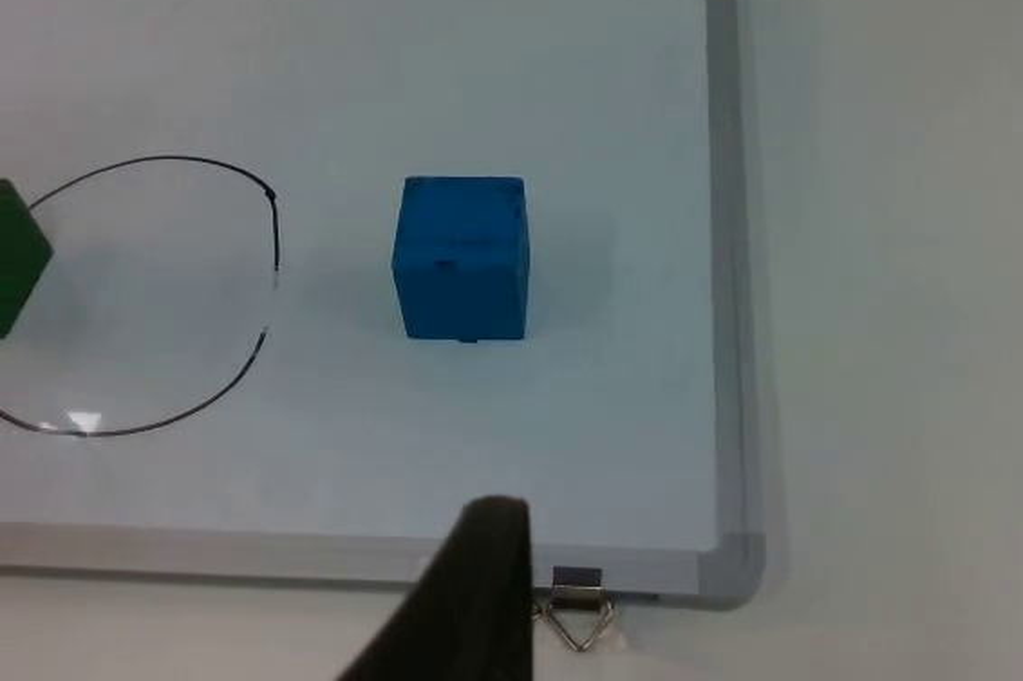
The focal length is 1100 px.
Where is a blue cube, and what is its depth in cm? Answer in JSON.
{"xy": [465, 261], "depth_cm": 42.2}
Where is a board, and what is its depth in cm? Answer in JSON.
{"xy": [722, 176], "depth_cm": 52.4}
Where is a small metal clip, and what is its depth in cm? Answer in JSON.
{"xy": [579, 609], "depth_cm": 39.2}
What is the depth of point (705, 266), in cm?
48.7
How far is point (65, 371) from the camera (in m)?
0.464
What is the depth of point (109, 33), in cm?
60.9
